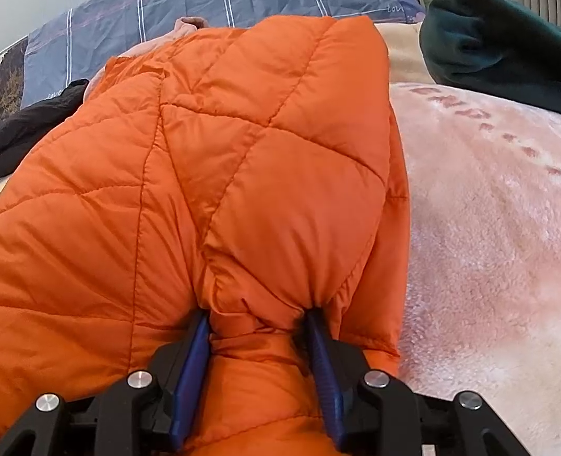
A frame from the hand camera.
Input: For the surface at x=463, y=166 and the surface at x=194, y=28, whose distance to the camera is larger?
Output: The surface at x=194, y=28
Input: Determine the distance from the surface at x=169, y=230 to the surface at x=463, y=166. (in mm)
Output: Approximately 178 mm
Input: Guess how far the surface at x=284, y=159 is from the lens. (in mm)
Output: Approximately 115 mm
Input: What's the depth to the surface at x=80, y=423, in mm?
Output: Approximately 57 mm
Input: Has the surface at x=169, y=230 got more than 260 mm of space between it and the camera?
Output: No
